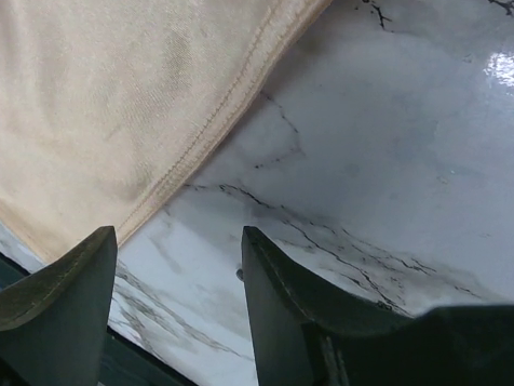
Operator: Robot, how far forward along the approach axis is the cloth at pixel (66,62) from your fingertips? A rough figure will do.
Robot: 4 cm
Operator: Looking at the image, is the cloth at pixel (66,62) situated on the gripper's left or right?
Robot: left
